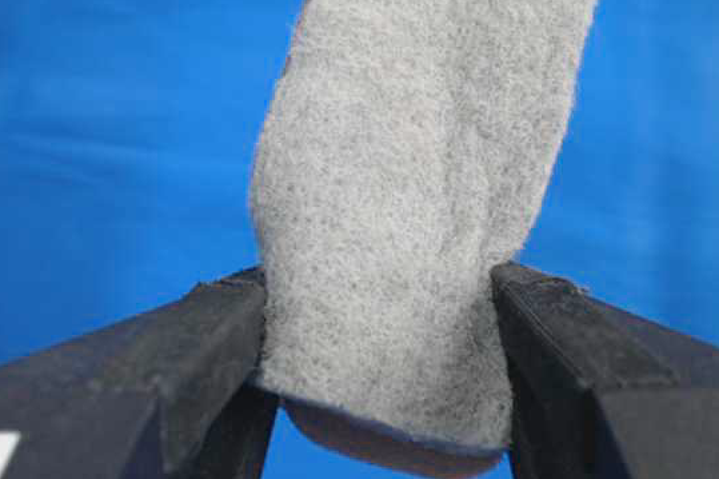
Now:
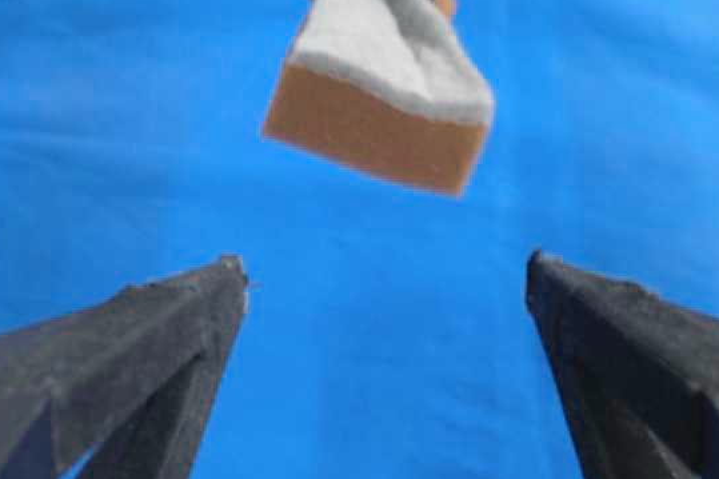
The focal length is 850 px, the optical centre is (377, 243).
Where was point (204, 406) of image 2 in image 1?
on the gripper
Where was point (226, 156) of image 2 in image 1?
hidden
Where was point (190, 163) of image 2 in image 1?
hidden
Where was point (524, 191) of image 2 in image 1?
[673, 233]
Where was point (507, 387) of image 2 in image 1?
out of view
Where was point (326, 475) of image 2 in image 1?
out of view
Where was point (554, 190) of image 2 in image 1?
[710, 232]
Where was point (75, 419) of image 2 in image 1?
on the gripper
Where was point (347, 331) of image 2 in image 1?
hidden
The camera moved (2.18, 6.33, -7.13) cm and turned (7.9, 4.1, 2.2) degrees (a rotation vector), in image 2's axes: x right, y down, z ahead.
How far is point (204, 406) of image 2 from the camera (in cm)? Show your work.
Same point in image 1: it moves with the camera, so can't triangulate
Depth ≈ 14.4 cm
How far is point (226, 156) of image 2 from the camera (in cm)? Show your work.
Same point in image 1: hidden, so can't triangulate
Depth ≈ 40.5 cm
